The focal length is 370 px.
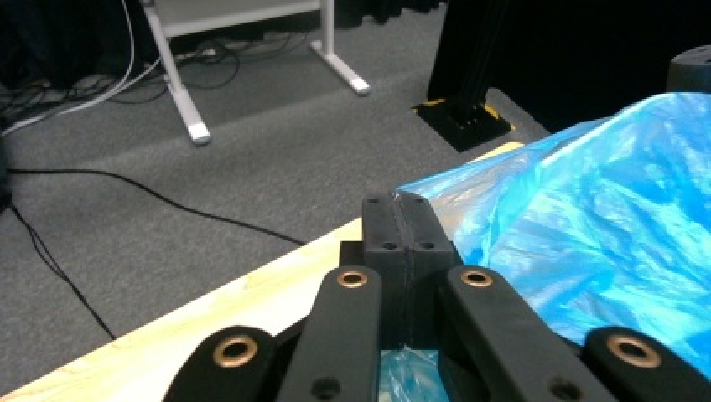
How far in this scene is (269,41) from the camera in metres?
1.936

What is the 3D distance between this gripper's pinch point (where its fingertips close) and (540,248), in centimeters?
5.9

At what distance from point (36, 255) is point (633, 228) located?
1.415 m

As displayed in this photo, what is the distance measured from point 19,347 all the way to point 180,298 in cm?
37.8

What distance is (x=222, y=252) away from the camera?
112.2 centimetres

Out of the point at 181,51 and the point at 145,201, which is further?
the point at 181,51

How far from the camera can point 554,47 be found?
1252mm

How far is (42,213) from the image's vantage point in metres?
1.164

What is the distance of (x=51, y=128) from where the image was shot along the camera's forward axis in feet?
4.635

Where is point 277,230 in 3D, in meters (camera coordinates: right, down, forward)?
(-0.258, 0.092, 1.186)

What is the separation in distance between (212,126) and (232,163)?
239 mm

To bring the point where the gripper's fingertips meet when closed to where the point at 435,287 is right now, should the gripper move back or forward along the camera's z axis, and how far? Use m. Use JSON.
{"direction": "back", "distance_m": 0.031}

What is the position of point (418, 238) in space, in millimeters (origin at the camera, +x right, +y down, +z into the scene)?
(15, 9, 87)

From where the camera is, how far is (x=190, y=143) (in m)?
1.414

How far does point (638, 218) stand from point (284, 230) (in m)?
1.105

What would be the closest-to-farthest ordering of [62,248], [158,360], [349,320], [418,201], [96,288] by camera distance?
1. [349,320]
2. [418,201]
3. [158,360]
4. [96,288]
5. [62,248]

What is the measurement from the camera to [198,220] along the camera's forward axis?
1189 millimetres

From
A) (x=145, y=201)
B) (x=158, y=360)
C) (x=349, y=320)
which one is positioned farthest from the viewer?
(x=145, y=201)

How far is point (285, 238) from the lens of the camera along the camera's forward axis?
46.08 inches

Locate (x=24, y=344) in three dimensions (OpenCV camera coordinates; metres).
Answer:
(-0.839, 0.359, 0.915)

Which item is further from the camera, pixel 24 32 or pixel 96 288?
pixel 24 32

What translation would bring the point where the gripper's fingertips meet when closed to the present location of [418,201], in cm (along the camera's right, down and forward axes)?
(1.0, -0.8, 0.3)

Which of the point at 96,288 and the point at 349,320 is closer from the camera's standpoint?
the point at 349,320

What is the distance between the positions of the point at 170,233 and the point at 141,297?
0.710 ft

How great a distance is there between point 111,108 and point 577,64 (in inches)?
70.70

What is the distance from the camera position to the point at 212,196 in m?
1.256

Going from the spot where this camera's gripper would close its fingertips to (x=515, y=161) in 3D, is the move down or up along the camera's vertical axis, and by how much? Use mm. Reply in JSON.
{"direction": "up", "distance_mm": 25}
